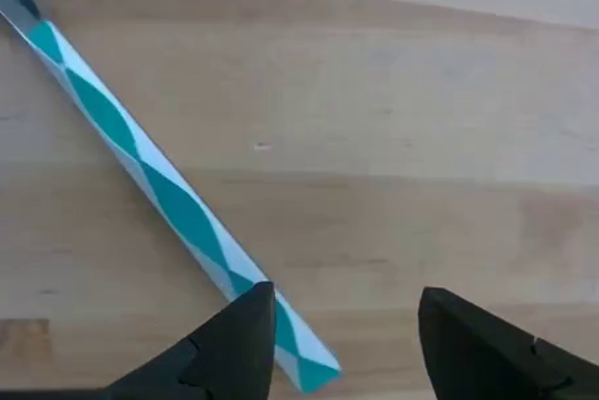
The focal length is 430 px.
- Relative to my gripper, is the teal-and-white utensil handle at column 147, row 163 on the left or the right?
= left
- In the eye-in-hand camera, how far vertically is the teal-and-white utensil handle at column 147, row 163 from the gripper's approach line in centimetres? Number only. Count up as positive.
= 3.3
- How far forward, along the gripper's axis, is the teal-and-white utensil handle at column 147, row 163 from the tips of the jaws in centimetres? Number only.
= 1.1
